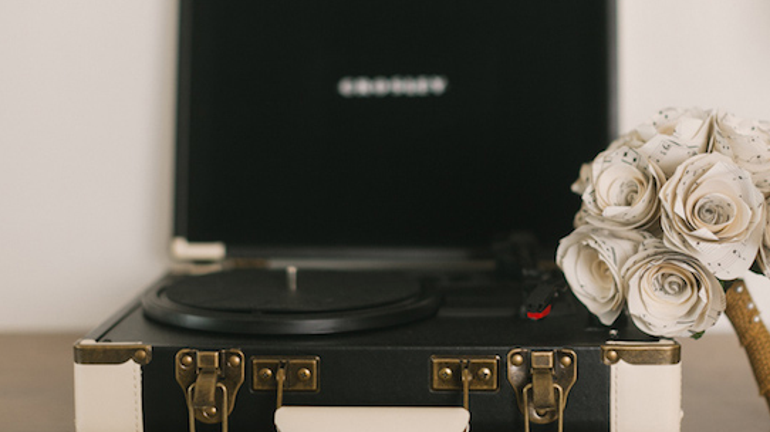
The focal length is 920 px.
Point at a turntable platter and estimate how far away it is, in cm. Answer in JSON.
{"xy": [290, 300], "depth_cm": 55.9}
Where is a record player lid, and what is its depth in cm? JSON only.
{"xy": [388, 74], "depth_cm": 72.5}
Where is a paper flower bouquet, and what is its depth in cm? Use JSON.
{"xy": [702, 230], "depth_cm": 50.0}
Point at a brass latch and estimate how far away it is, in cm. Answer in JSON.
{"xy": [541, 388], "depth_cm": 50.6}
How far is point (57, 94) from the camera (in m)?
0.734
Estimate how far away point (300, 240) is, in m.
0.724
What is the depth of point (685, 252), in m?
0.513
